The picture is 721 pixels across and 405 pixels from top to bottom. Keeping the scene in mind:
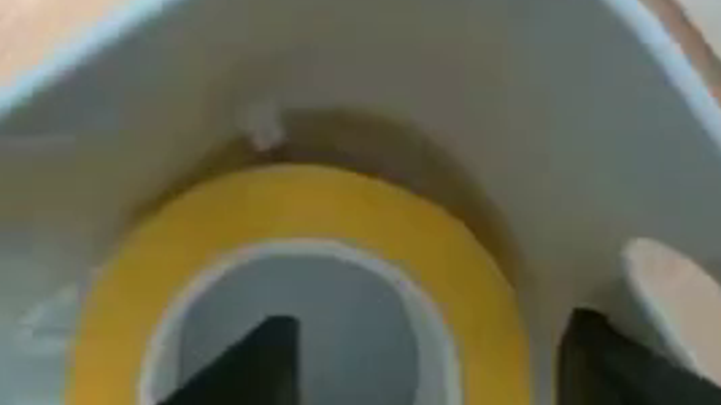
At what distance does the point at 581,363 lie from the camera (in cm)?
9.6

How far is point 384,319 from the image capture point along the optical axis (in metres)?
0.130

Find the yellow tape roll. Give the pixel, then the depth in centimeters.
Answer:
(133, 333), 11.4 centimeters

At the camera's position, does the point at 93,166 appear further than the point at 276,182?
No

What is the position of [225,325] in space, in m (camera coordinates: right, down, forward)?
(-0.019, 0.017, 0.123)

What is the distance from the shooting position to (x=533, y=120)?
0.087m

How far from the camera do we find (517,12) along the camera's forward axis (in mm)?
70

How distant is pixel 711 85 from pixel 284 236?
7.9 centimetres

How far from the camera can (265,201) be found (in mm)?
115

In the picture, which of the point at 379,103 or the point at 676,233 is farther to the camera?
the point at 379,103

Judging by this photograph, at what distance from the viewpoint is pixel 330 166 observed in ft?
0.387

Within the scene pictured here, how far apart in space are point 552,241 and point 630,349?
0.021 meters

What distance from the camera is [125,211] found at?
0.114 meters

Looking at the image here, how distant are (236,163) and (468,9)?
5.4 cm

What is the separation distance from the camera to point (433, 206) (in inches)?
4.52

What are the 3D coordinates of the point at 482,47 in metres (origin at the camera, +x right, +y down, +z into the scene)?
(0.011, -0.014, 0.079)

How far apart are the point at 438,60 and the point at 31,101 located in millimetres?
40
